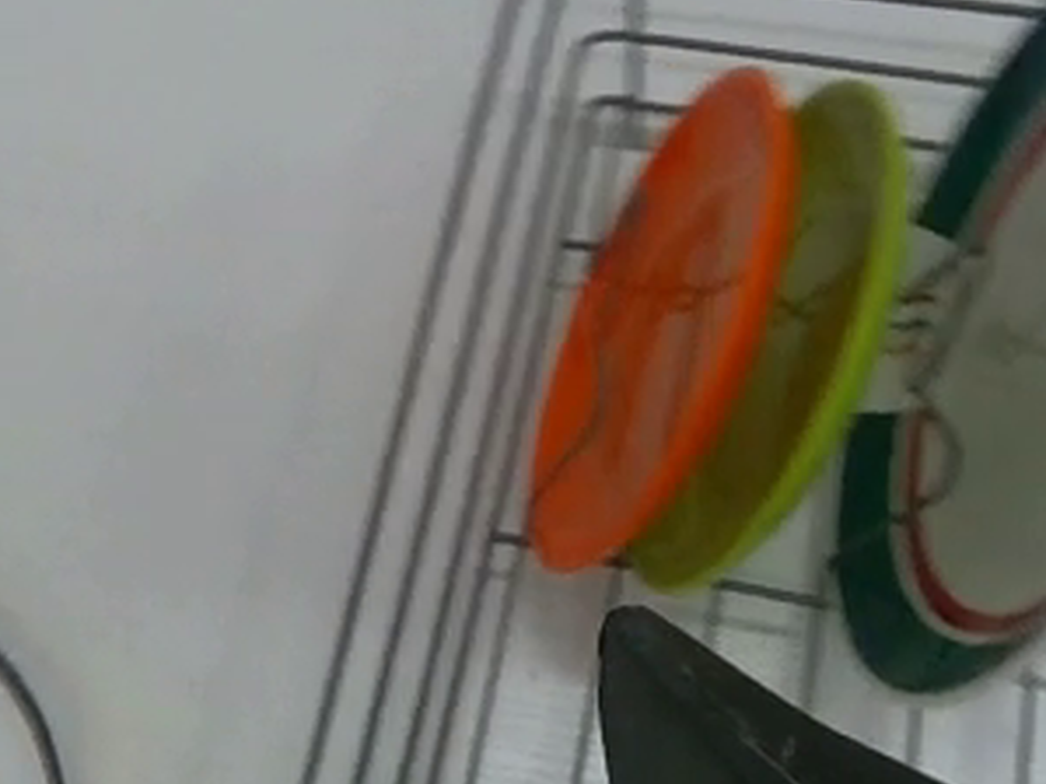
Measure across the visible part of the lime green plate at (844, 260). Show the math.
True span ≈ 12.6 cm
Opposite edges: (706, 579), (885, 104)
Apparent span = √((885 − 706)² + (579 − 104)²) = 508 px
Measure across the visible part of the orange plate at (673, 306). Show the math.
True span ≈ 13.9 cm
Opposite edges: (570, 567), (765, 80)
Apparent span = √((765 − 570)² + (567 − 80)²) = 525 px
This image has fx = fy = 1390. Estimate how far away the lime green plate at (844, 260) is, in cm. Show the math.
Depth = focal length × true span ÷ apparent span = 1390 × 12.6 ÷ 508 = 34.5 cm
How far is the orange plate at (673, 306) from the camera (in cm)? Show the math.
Depth = focal length × true span ÷ apparent span = 1390 × 13.9 ÷ 525 = 36.8 cm
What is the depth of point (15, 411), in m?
0.49
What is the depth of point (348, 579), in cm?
45.4
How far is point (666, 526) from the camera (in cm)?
38.0
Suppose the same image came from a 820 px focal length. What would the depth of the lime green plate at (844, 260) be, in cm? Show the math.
Depth = focal length × true span ÷ apparent span = 820 × 12.6 ÷ 508 = 20.3 cm
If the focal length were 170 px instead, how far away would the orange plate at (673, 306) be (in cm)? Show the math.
Depth = focal length × true span ÷ apparent span = 170 × 13.9 ÷ 525 = 4.5 cm
